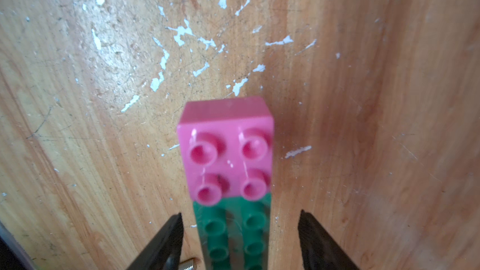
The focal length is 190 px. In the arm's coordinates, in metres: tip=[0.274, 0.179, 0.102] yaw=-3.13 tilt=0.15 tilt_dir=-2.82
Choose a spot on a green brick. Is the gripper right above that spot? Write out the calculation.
Green brick: pixel (234, 245)
Spot straight below the gripper: (242, 224)
Error right in the image ~ -0.006 m
Error up in the image ~ 0.003 m
Image right, in the arm's axes = (cos(yaw), sin(yaw)) = (cos(-3.13), sin(-3.13)) = (-1.000, -0.012)
Image up, in the arm's axes = (-sin(yaw), cos(yaw)) = (0.012, -1.000)
Move = error right * image right + error up * image up = -0.006 * (-1.000, -0.012) + 0.003 * (0.012, -1.000) = (0.006, -0.003) m
Goal = tip + move = (0.274, 0.179) + (0.006, -0.003) = (0.280, 0.176) m
Distance to move = sqrt(0.006**2 + (-0.003)**2) = 0.007 m
Lined up (within 0.02 m)? 0.007 < 0.02, so yes
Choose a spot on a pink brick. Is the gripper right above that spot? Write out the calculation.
Pink brick: pixel (227, 152)
Spot straight below the gripper: (242, 224)
Error right in the image ~ -0.007 m
Error up in the image ~ 0.047 m
Image right, in the arm's axes = (cos(yaw), sin(yaw)) = (cos(-3.13), sin(-3.13)) = (-1.000, -0.012)
Image up, in the arm's axes = (-sin(yaw), cos(yaw)) = (0.012, -1.000)
Move = error right * image right + error up * image up = -0.007 * (-1.000, -0.012) + 0.047 * (0.012, -1.000) = (0.008, -0.047) m
Goal = tip + move = (0.274, 0.179) + (0.008, -0.047) = (0.282, 0.132) m
Distance to move = sqrt(0.008**2 + (-0.047)**2) = 0.048 m
Lined up (within 0.02 m)? 0.048 >= 0.02, so no
